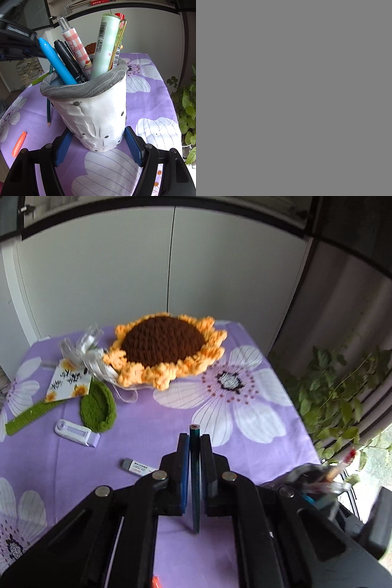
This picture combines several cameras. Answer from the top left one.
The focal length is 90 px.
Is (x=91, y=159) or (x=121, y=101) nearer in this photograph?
(x=121, y=101)

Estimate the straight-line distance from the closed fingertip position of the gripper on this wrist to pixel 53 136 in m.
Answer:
0.08

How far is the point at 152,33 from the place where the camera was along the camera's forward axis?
1.424ft

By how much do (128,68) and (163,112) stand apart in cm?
18.9

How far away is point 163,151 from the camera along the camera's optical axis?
0.06 m

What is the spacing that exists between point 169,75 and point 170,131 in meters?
0.72

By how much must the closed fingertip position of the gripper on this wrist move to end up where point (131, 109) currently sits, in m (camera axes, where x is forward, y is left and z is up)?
(0.022, -0.055, 0.024)

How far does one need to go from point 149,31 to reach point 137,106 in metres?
0.61

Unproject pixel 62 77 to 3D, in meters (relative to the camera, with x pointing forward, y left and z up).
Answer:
(0.079, 0.032, 0.019)

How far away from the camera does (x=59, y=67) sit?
7.5 centimetres

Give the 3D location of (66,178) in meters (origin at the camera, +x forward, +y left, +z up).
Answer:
(0.081, 0.041, -0.103)

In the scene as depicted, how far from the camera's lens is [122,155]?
0.316ft

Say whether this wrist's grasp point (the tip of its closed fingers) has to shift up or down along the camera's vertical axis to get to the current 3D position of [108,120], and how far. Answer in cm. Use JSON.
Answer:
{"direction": "up", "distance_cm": 2.6}

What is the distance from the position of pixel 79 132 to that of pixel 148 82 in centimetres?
19.4

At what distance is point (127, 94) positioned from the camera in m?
0.18

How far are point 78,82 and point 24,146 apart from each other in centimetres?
18.3

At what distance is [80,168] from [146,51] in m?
0.72

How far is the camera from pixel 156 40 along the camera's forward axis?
0.46m

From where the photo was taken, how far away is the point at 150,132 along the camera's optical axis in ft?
0.35

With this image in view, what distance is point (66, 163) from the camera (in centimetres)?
9.9

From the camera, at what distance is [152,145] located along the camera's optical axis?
0.07 m

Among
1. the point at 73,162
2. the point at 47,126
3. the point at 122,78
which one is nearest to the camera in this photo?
the point at 122,78

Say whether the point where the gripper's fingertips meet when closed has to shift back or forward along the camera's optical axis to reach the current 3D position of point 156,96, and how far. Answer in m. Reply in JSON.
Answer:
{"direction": "forward", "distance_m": 0.031}

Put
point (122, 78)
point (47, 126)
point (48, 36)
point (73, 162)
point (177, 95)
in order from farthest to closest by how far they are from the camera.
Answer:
point (48, 36) → point (177, 95) → point (47, 126) → point (73, 162) → point (122, 78)

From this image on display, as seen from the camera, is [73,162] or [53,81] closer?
[53,81]

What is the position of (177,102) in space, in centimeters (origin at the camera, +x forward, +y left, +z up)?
(35.1, -41.3, -1.6)

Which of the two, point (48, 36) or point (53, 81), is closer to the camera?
point (53, 81)
